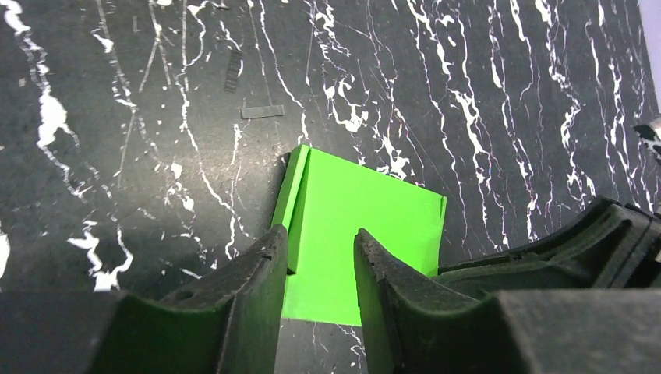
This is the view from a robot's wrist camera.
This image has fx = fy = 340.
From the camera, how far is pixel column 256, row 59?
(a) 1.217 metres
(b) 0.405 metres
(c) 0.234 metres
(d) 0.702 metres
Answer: (c) 0.234 metres
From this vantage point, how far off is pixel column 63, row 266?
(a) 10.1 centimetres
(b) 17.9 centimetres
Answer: (b) 17.9 centimetres
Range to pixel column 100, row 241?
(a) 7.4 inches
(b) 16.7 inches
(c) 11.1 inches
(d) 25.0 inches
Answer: (a) 7.4 inches
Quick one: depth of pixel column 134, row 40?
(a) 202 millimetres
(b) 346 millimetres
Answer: (a) 202 millimetres
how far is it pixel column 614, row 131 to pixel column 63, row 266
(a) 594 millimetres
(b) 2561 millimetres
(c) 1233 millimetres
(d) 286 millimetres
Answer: (a) 594 millimetres
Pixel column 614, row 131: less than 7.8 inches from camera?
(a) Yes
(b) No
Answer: (b) No
